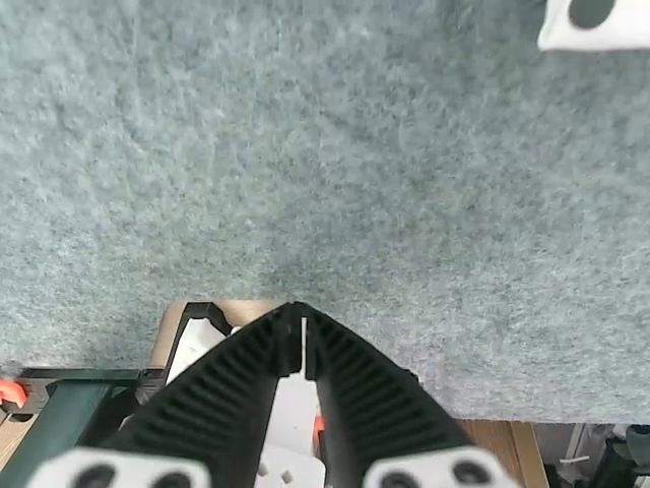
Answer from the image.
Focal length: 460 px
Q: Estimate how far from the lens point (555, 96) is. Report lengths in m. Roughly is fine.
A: 0.15 metres
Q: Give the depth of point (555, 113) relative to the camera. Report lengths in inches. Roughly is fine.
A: 6 inches
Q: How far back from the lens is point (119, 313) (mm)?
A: 234 millimetres
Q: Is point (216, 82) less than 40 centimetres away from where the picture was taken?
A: yes
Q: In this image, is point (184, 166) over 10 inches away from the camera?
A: no
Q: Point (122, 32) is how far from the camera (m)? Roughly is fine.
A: 0.15 metres
